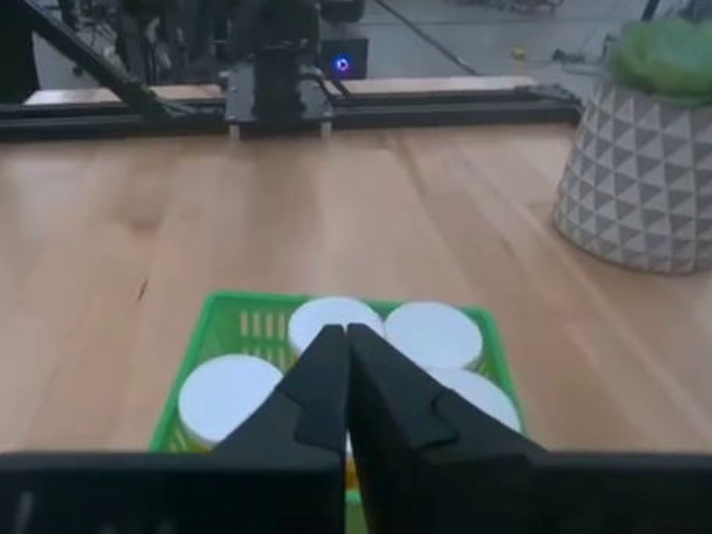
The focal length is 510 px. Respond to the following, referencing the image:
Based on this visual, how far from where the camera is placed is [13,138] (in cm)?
53.5

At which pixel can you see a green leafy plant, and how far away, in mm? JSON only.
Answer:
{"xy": [700, 57], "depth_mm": 345}

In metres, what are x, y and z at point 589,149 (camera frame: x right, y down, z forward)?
(0.175, -0.089, 0.406)

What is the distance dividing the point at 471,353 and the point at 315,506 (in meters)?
0.208

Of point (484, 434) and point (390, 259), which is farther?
point (390, 259)

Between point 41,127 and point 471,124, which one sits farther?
point 471,124

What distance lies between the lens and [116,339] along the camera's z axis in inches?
12.33

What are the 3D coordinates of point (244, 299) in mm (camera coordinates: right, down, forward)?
(-61, 18, 271)

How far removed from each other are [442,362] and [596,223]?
9.66 inches

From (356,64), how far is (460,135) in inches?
83.98

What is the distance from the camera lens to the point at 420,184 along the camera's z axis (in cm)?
50.9

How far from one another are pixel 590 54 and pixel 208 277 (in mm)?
4078

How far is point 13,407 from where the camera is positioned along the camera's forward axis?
0.264m

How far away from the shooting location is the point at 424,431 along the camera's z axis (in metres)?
0.064

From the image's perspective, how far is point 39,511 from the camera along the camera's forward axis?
0.102 ft

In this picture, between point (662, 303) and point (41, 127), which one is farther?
point (41, 127)

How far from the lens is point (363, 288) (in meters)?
0.372

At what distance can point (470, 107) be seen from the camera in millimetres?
643
